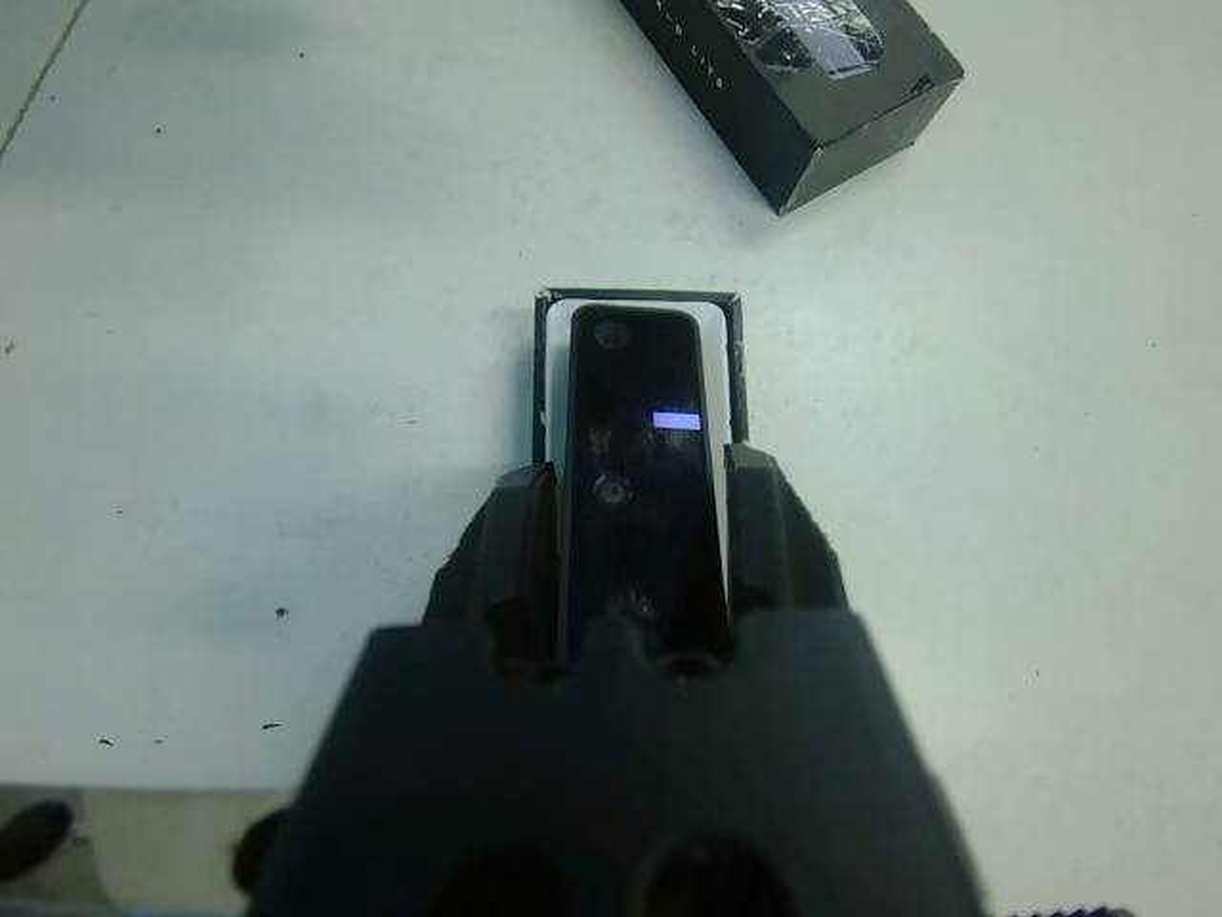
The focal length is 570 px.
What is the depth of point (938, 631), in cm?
15.0
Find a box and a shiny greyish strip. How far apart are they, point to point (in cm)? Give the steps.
Box: at (812, 86), depth ≈ 14.5 cm
Shiny greyish strip: at (791, 37), depth ≈ 14.7 cm
Offset in the image plane ≈ 1.6 cm
Depth offset = 14.7 - 14.5 = 0.2 cm
Total distance = √(offset in the image plane² + depth offset²) = √(1.6² + 0.2²) = 1.6 cm
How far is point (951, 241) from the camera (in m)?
0.170
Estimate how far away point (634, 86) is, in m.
0.169
